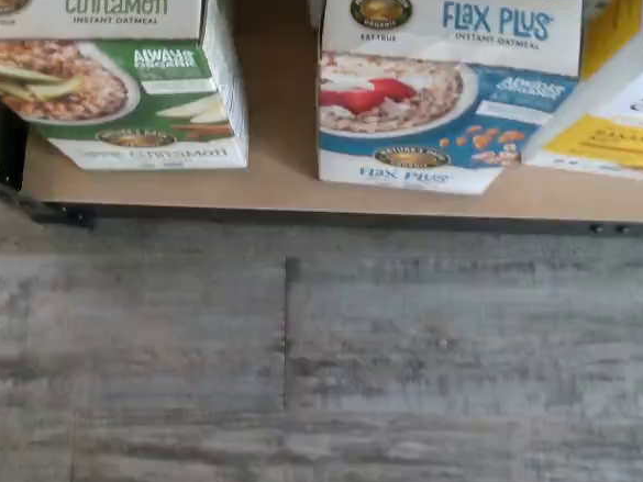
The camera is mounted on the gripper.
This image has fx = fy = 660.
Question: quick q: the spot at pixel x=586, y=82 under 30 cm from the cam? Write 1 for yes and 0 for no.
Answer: 0

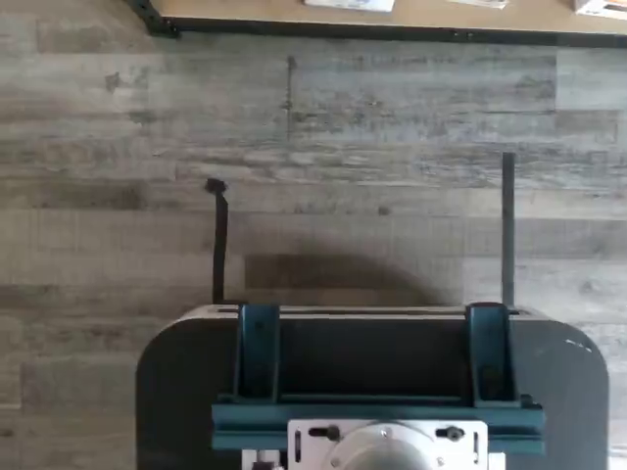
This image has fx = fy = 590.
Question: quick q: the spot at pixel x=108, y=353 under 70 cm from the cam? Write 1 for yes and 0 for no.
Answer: 0

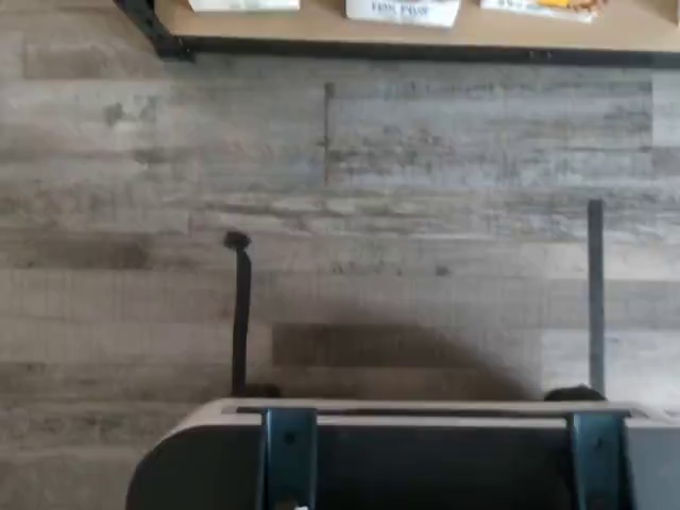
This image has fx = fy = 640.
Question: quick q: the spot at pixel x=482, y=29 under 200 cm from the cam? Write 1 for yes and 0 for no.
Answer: 1

